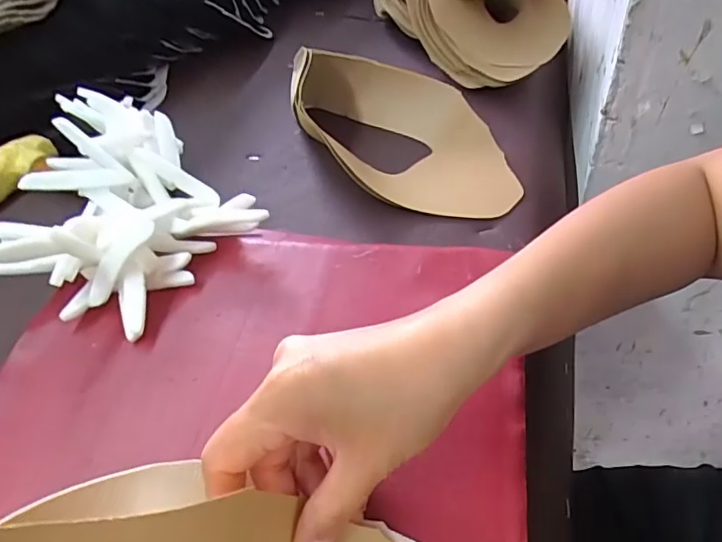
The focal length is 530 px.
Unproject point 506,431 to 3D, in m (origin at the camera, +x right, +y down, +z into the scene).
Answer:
(0.077, 0.085, 0.268)

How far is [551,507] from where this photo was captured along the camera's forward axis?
41.6 centimetres

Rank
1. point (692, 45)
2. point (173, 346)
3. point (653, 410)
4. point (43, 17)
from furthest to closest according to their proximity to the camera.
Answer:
point (653, 410) > point (43, 17) > point (692, 45) > point (173, 346)

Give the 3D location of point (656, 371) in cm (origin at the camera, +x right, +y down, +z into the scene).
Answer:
(38.9, 13.1, 64.2)

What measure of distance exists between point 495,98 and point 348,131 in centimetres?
15.7

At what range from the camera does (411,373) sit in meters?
0.213

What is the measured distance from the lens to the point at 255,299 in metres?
0.357

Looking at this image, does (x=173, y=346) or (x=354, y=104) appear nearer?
(x=173, y=346)

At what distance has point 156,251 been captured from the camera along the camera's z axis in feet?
1.224

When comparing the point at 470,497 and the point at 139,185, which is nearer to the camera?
the point at 470,497

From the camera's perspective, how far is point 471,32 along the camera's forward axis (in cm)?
56.8

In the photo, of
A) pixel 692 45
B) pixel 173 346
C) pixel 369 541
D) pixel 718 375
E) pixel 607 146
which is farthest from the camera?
pixel 718 375

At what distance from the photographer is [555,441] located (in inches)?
17.20

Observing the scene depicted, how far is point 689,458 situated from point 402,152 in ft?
2.261

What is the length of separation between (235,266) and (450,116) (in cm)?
25.5

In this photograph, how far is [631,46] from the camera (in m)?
0.396

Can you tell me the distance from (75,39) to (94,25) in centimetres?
2.2

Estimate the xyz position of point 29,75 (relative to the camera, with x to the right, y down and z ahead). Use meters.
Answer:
(-0.289, -0.173, 0.540)

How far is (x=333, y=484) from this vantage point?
221 millimetres

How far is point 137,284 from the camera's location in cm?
35.3

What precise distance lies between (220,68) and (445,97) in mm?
291

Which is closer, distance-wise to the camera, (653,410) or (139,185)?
(139,185)

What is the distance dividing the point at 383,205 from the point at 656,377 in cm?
47.2
